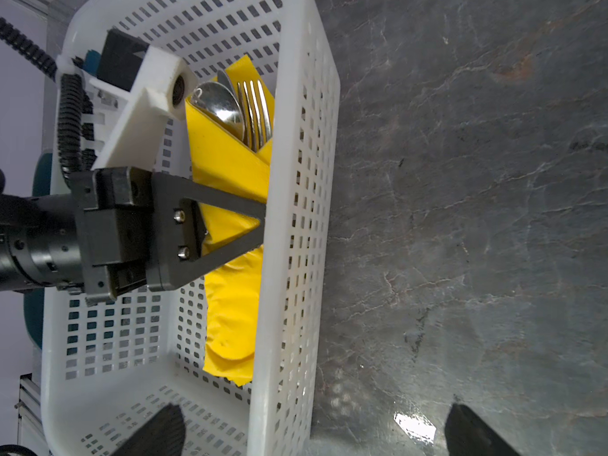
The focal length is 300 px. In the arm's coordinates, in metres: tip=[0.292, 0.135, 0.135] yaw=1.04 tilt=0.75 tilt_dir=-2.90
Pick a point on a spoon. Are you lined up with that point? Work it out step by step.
Spoon: at (212, 98)
Spot straight below the gripper: (413, 338)
Offset right in the picture ~ -0.106 m
Offset up in the picture ~ 0.149 m
Picture right, in the arm's axes = (cos(yaw), sin(yaw)) = (cos(1.04), sin(1.04)) = (0.506, 0.862)
Picture up, in the arm's axes = (-sin(yaw), cos(yaw)) = (-0.862, 0.506)
Move = offset right * picture right + offset up * picture up = -0.106 * (0.506, 0.862) + 0.149 * (-0.862, 0.506) = (-0.182, -0.016) m
Goal = tip + move = (0.292, 0.135) + (-0.182, -0.016) = (0.110, 0.119) m
Length of the move = sqrt((-0.182)**2 + (-0.016)**2) = 0.183 m
Lined up (within 0.02 m)? 0.183 >= 0.02, so no
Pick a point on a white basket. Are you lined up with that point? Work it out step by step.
White basket: at (123, 352)
Spot straight below the gripper: (413, 338)
Offset right in the picture ~ -0.271 m
Offset up in the picture ~ -0.035 m
Picture right, in the arm's axes = (cos(yaw), sin(yaw)) = (cos(1.04), sin(1.04)) = (0.506, 0.862)
Picture up, in the arm's axes = (-sin(yaw), cos(yaw)) = (-0.862, 0.506)
Move = offset right * picture right + offset up * picture up = -0.271 * (0.506, 0.862) + (-0.035) * (-0.862, 0.506) = (-0.107, -0.251) m
Goal = tip + move = (0.292, 0.135) + (-0.107, -0.251) = (0.185, -0.116) m
Length of the move = sqrt((-0.107)**2 + (-0.251)**2) = 0.273 m
Lined up (within 0.02 m)? 0.273 >= 0.02, so no
